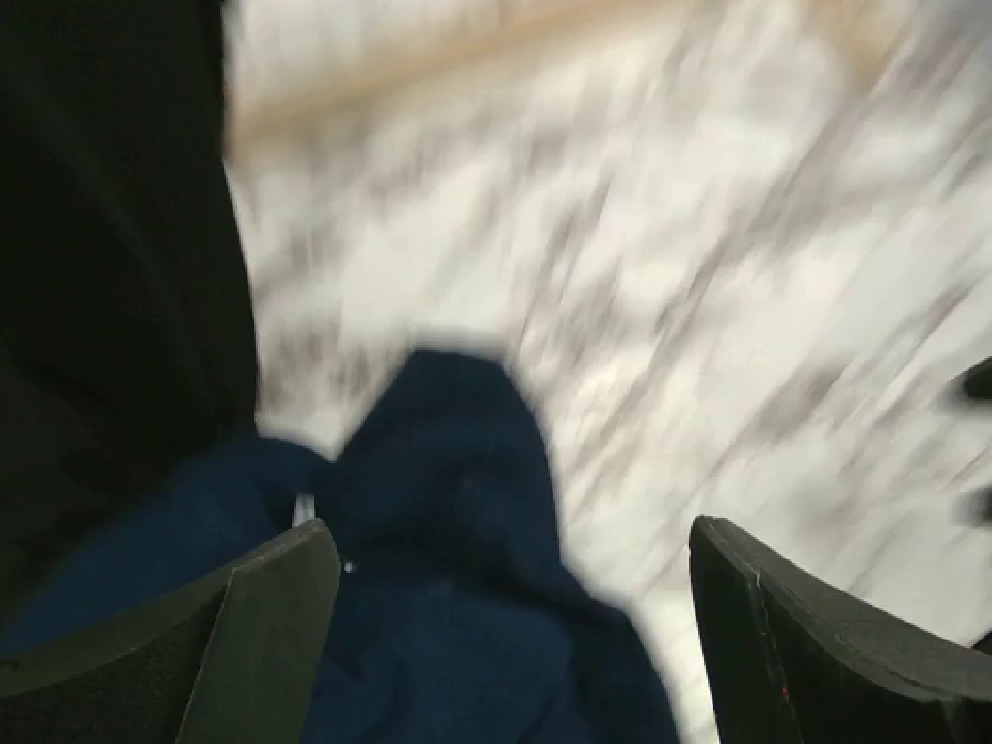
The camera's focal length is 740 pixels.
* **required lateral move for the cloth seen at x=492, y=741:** Left.
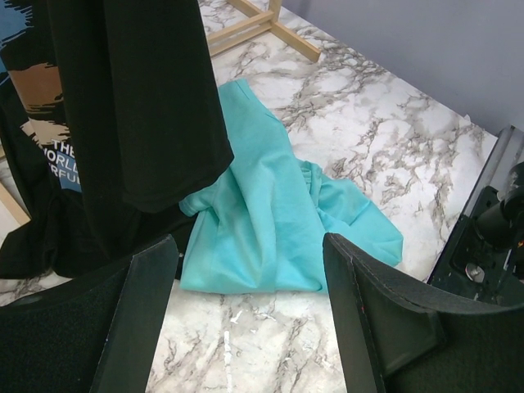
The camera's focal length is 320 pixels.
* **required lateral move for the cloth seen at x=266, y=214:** Right.
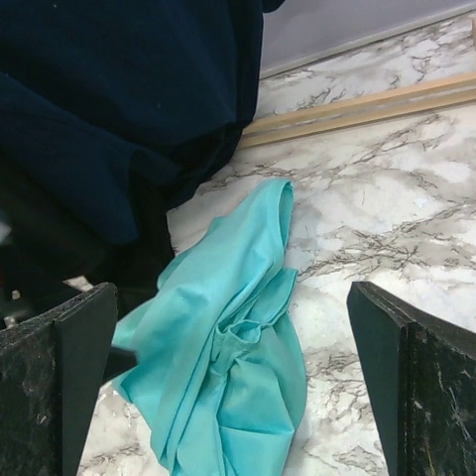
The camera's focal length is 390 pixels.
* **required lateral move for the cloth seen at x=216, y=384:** Left.
